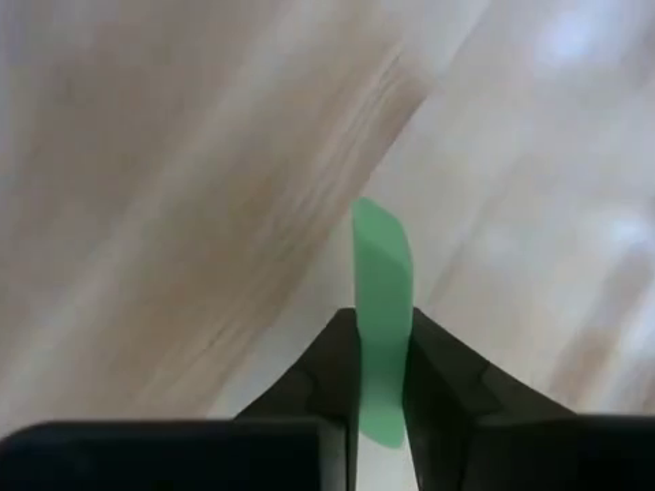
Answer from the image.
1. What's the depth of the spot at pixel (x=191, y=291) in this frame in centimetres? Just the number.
10.1
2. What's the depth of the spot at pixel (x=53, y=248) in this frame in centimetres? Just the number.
8.6
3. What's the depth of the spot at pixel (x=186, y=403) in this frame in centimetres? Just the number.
10.7
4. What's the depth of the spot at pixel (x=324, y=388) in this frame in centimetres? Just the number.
6.6
